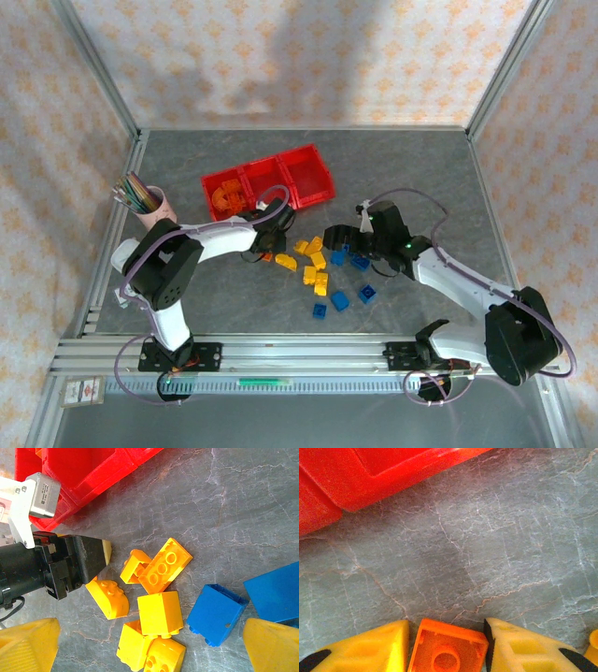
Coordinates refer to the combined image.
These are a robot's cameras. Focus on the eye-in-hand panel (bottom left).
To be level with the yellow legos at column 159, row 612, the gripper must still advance 6.6 cm.
